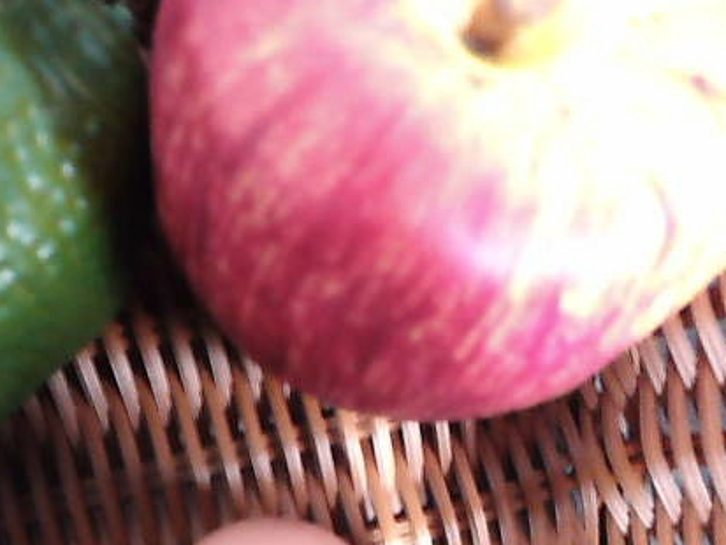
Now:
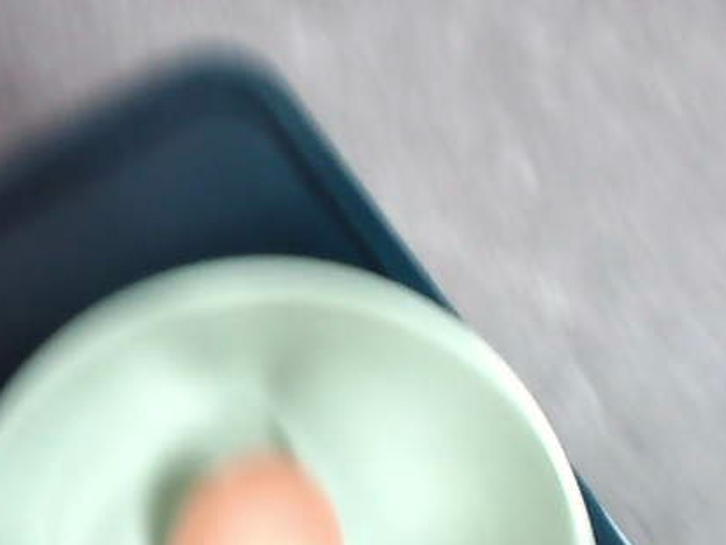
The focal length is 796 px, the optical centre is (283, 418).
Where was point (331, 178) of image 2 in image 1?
out of view
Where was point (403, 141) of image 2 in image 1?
out of view
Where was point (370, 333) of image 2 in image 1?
out of view
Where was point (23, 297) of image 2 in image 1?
out of view
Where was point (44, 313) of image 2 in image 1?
out of view
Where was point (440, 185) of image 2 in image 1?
out of view
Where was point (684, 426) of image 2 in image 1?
out of view
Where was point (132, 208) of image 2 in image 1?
out of view
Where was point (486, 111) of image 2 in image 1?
out of view
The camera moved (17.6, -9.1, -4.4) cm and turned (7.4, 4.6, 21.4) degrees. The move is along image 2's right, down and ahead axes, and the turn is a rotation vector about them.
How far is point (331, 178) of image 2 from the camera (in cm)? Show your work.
Same point in image 1: out of view, so can't triangulate
Depth ≈ 23.8 cm
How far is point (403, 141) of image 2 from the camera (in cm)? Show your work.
Same point in image 1: out of view, so can't triangulate
Depth ≈ 25.1 cm
